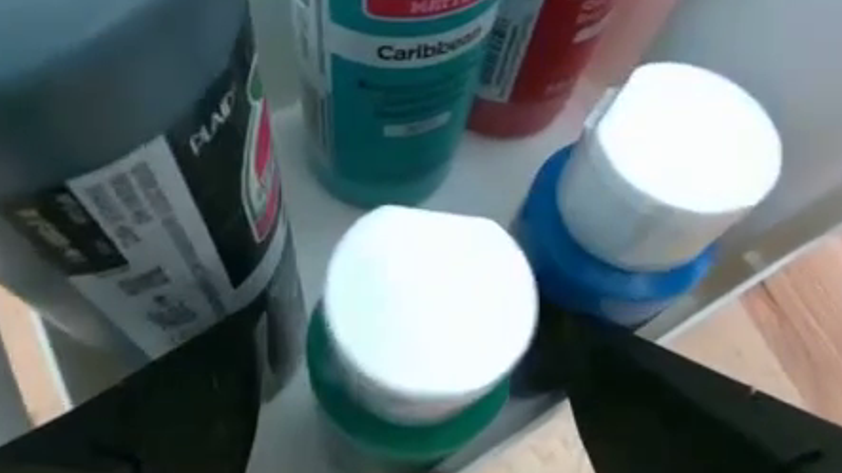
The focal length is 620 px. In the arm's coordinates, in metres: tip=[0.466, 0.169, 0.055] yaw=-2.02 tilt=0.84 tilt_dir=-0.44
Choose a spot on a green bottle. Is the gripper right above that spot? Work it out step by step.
Green bottle: pixel (419, 342)
Going straight down, the gripper lands at: (417, 338)
Gap right in the image ≈ -0.003 m
Gap up in the image ≈ -0.012 m
Image right, in the arm's axes = (cos(yaw), sin(yaw)) = (cos(-2.02), sin(-2.02)) = (-0.434, -0.901)
Image up, in the arm's axes = (-sin(yaw), cos(yaw)) = (0.901, -0.434)
Move = gap right * image right + gap up * image up = -0.003 * (-0.434, -0.901) + (-0.012) * (0.901, -0.434) = (-0.010, 0.008) m
Goal = tip + move = (0.466, 0.169) + (-0.010, 0.008) = (0.456, 0.177) m
Distance to move = sqrt((-0.010)^2 + 0.008^2) = 0.013 m
Lined up (within 0.02 m)? 0.013 < 0.02, so yes
